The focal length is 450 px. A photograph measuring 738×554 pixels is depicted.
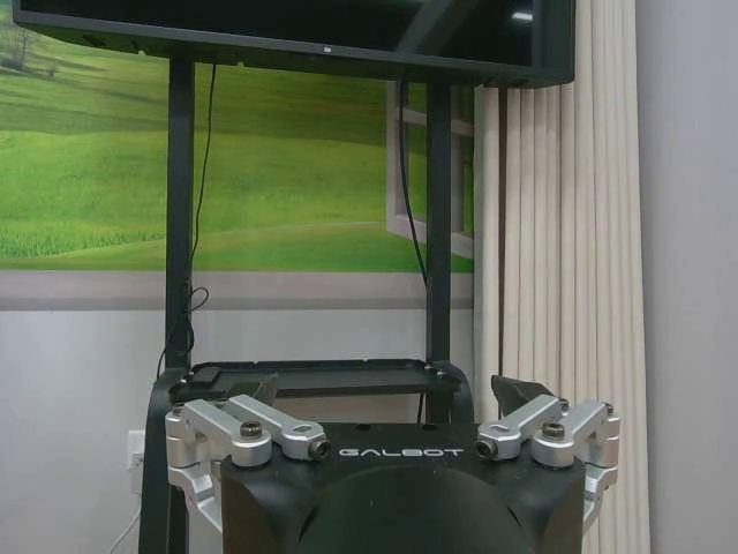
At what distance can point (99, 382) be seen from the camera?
0.952 meters

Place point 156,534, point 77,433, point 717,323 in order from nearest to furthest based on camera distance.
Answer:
point 156,534 < point 717,323 < point 77,433

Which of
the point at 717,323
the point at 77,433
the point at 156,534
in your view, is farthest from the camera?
the point at 77,433

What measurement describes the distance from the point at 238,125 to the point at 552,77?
653 mm

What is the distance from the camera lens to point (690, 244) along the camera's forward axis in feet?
2.965

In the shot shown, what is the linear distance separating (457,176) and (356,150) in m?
0.243

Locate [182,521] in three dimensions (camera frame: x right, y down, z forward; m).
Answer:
(-0.335, 0.445, 0.834)

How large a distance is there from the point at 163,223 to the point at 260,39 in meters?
0.436

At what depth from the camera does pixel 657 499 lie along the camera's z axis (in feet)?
3.237

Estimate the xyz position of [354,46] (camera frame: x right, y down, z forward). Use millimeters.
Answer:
(-15, -413, 789)

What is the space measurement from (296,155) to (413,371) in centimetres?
53.4

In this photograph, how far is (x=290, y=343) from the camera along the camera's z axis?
1.011 m

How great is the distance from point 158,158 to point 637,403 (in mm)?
1156

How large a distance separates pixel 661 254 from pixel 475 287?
40.3cm

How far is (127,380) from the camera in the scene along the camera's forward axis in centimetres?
96.0

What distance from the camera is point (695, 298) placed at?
0.894m

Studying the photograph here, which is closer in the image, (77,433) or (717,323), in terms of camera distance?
(717,323)

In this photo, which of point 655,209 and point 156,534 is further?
point 655,209

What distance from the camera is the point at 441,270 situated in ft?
3.073

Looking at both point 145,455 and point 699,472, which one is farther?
point 699,472

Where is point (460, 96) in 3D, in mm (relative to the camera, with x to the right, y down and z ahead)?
(229, -436, 1058)

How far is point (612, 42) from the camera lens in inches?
38.38

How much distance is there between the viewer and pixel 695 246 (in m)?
0.893
